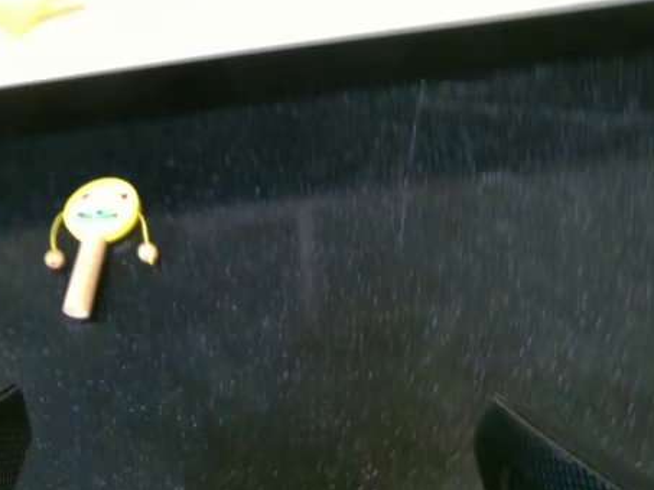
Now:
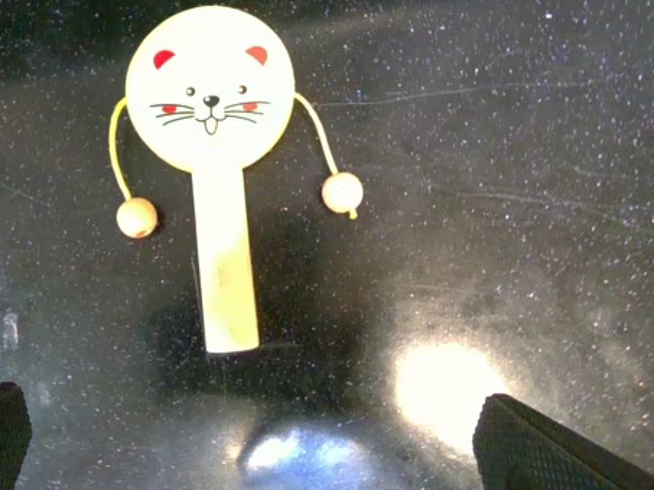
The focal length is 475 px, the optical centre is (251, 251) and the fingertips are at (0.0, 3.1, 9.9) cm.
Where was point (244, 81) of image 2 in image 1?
[115, 205]
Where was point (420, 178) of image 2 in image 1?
[189, 251]
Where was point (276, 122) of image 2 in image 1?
[124, 221]
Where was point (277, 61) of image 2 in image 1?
[131, 199]
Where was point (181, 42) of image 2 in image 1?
[95, 190]
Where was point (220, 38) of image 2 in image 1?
[110, 190]
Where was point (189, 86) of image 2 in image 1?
[92, 206]
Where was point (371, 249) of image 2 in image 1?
[160, 281]
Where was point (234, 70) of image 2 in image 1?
[113, 201]
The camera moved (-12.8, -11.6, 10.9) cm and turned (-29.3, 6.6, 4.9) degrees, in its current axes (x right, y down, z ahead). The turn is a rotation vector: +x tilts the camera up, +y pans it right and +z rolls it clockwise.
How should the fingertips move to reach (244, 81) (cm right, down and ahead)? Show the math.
Match in image 1: (115, 205)
Lens distortion: small
With the camera's turn undone = (115, 205) rotated by (29.3, -6.6, -4.9) degrees = (-1, -70)
Parallax in x = -1 − 244 = -245 px
Pixels from centre = -1 − 251 = -252 px
Depth = (focal length × move right − pixels from centre × move ahead) ÷ parallax = (475 × (-12.8) − (-252) × 10.9) ÷ (-245) = (-6080 − (-2746.8)) ÷ (-245) = -3333.2 ÷ (-245) = 13.6 cm
Right of the camera = (x − centre x) × depth ÷ focal length = (244 − 251) × 13.6 ÷ 475 = -0.2 cm
Down from the camera = (y − centre y) × depth ÷ focal length = (81 − 251) × 13.6 ÷ 475 = -4.9 cm
Offset = (right, down, depth) − fingertips = (-0.2, -4.9, 13.6) − (0.0, 3.1, 9.9) = (-0.2, -8.0, 3.7) cm
Between the fingers? no
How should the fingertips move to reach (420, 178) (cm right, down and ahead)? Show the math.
Match in image 1: (189, 251)
Lens distortion: small
With the camera's turn undone = (189, 251) rotated by (29.3, -6.6, -4.9) degrees = (106, -9)
Parallax in x = 106 − 420 = -314 px
Pixels from centre = 106 − 251 = -145 px
Depth = (focal length × move right − pixels from centre × move ahead) ÷ parallax = (475 × (-12.8) − (-145) × 10.9) ÷ (-314) = (-6080 − (-1580.5)) ÷ (-314) = -4499.5 ÷ (-314) = 14.3 cm
Right of the camera = (x − centre x) × depth ÷ focal length = (420 − 251) × 14.3 ÷ 475 = 5.1 cm
Down from the camera = (y − centre y) × depth ÷ focal length = (178 − 251) × 14.3 ÷ 475 = -2.2 cm
Offset = (right, down, depth) − fingertips = (5.1, -2.2, 14.3) − (0.0, 3.1, 9.9) = (5.1, -5.3, 4.4) cm
Between the fingers? no
